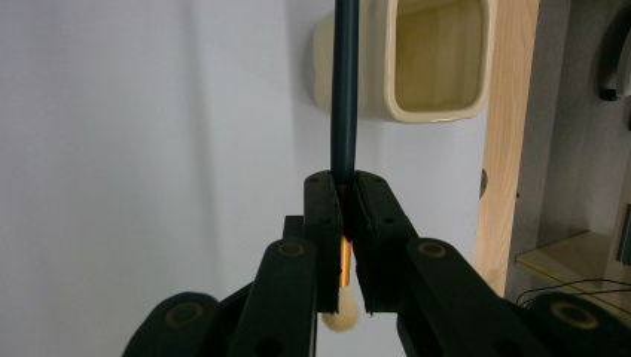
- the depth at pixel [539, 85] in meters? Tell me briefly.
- Around 1.305 m.
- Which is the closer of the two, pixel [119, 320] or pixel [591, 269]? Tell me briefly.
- Pixel [119, 320], it seems.
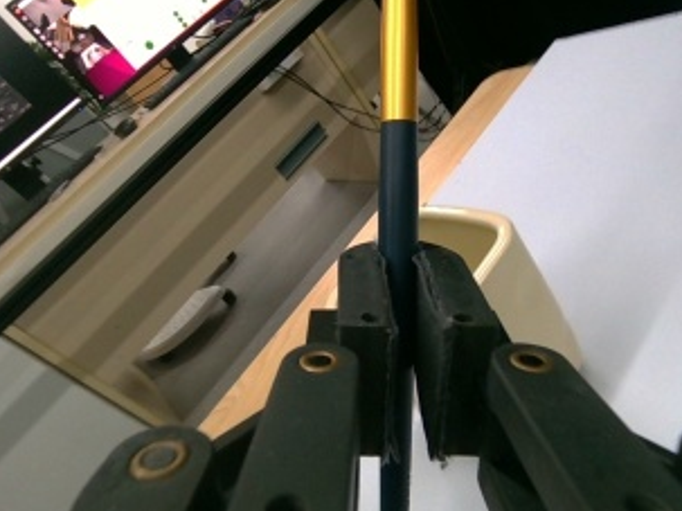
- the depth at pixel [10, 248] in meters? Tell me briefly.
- Around 1.168 m.
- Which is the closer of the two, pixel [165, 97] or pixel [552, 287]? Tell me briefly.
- Pixel [552, 287], it seems.
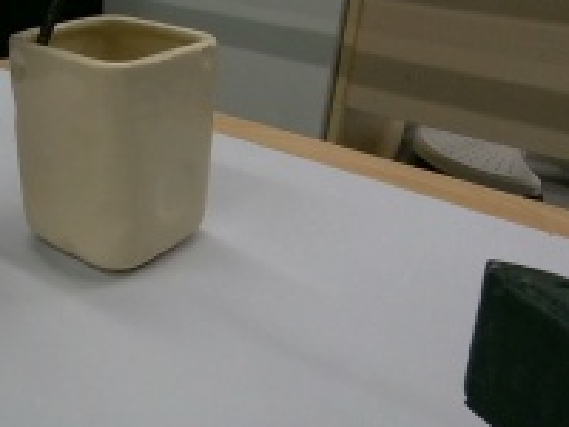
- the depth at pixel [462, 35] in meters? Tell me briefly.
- Around 1.411 m.
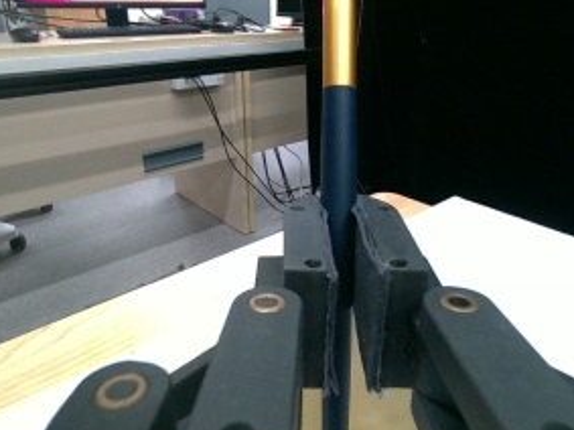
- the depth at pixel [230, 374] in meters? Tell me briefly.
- Around 0.055 m.
